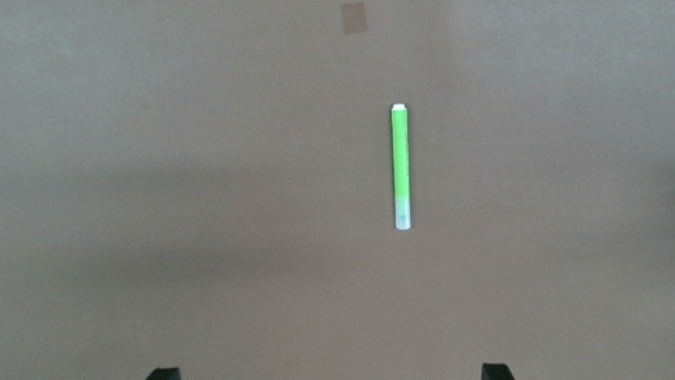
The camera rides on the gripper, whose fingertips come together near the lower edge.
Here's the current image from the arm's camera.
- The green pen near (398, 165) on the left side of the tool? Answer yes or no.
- No.
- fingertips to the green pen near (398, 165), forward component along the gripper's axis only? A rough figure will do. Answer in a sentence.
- Projected onto the approach axis, the distance from the fingertips to the green pen near (398, 165) comes to 15 in.
